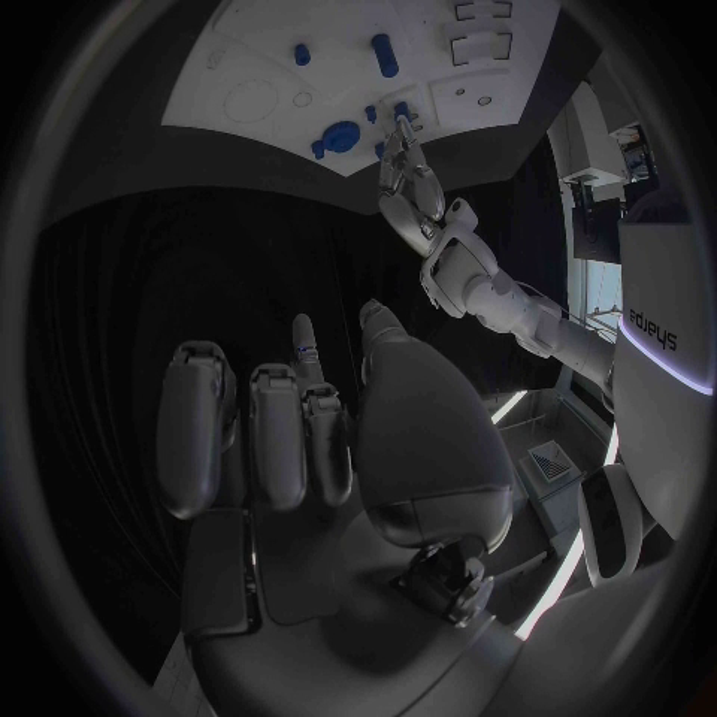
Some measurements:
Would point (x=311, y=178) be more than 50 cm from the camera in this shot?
Nope
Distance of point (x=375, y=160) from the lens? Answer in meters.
About 0.355 m
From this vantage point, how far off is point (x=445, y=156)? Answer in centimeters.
About 35.9 cm
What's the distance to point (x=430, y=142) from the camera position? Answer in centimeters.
About 30.3 cm
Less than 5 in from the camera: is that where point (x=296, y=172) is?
Nope
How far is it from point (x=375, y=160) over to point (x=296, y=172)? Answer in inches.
About 6.7 in
